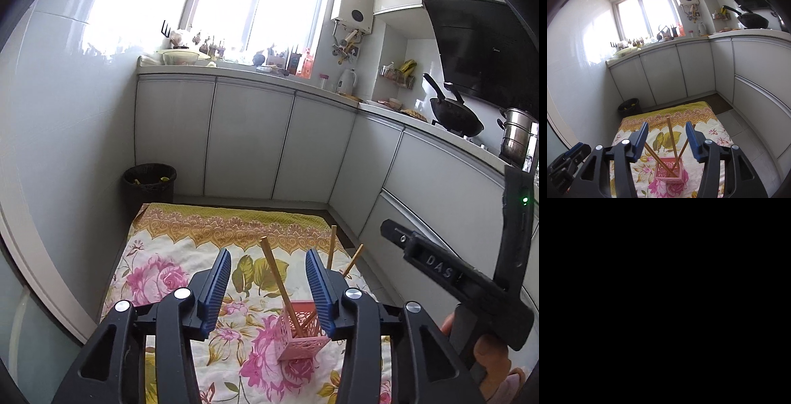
**Question:** If you measured from the camera, would the cloth located at (699,122) or the holder located at (669,172) be closer?
[1] the cloth [2] the holder
**Answer:** [2]

**Question:** What is the Euclidean distance between the holder located at (669,172) and the cloth located at (699,122)?
[1] 1020 mm [2] 557 mm [3] 304 mm
**Answer:** [3]

**Question:** From the camera's point of view, which is nearer: the surface at (642,170) or the surface at (646,28)?
[1] the surface at (646,28) [2] the surface at (642,170)
**Answer:** [2]

**Question:** Let me know the depth of the surface at (651,141).
[1] 437 mm [2] 233 mm [3] 818 mm
**Answer:** [1]

**Question:** What is the distance between the camera and the surface at (725,106)?
[1] 2250 mm [2] 1444 mm [3] 927 mm
**Answer:** [3]

